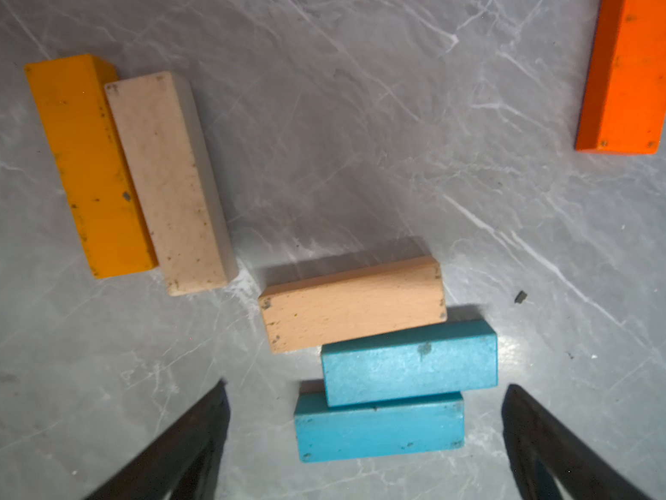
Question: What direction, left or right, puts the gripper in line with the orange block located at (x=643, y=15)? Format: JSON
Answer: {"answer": "right"}

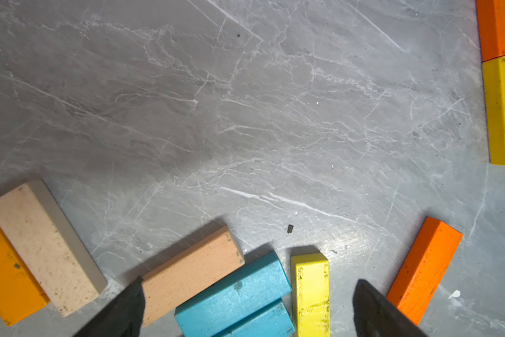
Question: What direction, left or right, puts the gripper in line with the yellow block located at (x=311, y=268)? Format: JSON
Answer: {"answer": "right"}

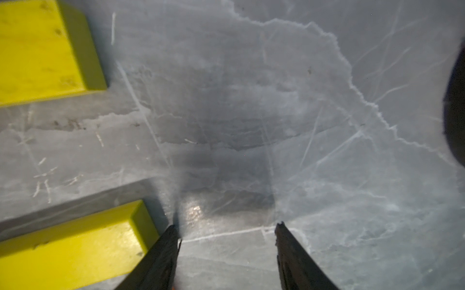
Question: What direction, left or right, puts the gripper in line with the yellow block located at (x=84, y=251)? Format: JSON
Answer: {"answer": "left"}

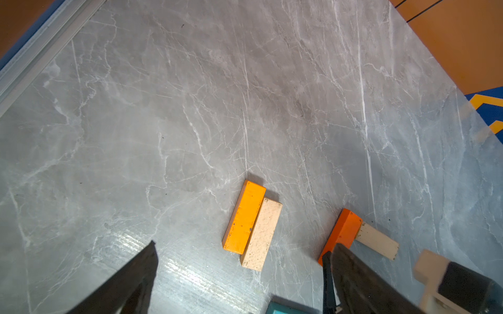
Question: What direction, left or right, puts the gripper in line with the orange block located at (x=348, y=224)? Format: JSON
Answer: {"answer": "right"}

